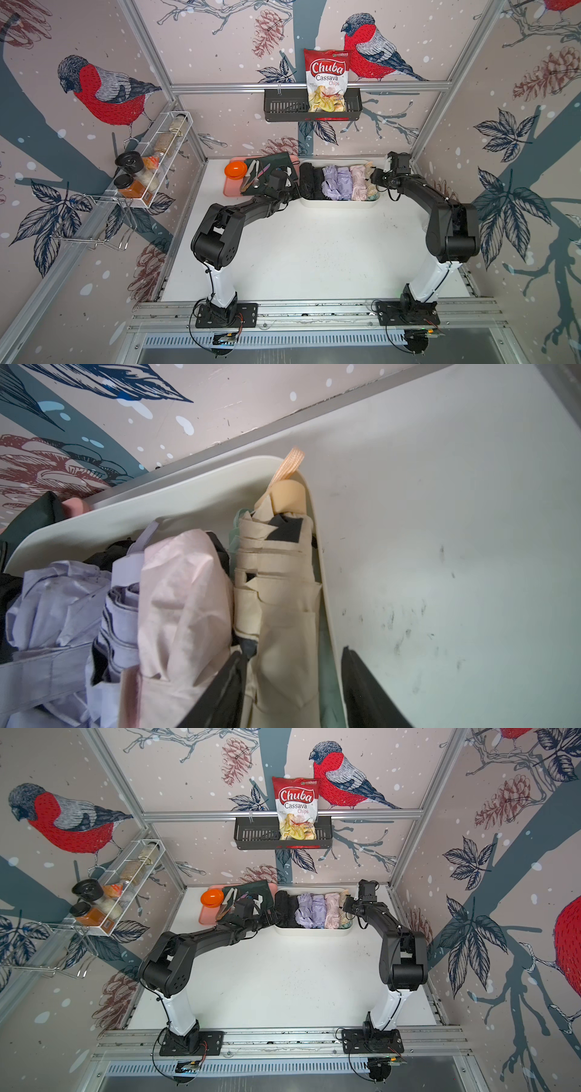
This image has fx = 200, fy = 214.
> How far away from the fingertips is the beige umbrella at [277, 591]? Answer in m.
0.03 m
